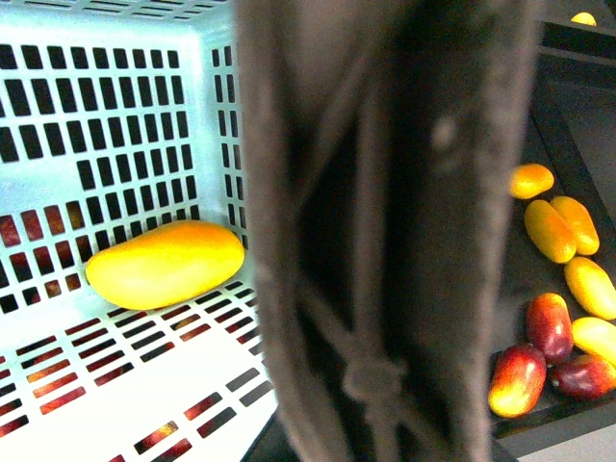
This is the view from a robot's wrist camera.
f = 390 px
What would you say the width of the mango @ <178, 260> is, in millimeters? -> 57
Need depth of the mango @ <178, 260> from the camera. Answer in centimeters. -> 28.0
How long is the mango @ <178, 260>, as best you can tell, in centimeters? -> 10.6
